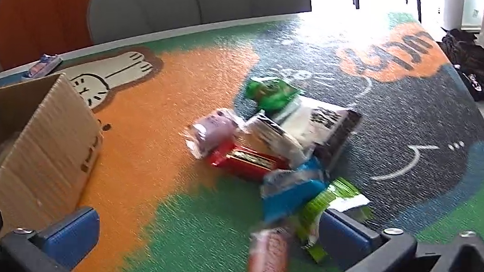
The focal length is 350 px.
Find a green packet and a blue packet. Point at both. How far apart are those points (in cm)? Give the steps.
Green packet: pixel (339, 197), depth ≈ 23.4 cm
Blue packet: pixel (285, 190), depth ≈ 25.4 cm
Offset across the image ≈ 3.7 cm
Depth offset = 25.4 - 23.4 = 2.0 cm
Distance = √(offset across the image² + depth offset²) = √(3.7² + 2.0²) = 4.2 cm
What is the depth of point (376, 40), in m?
0.405
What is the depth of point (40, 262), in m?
0.071
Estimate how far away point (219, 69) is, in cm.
43.9
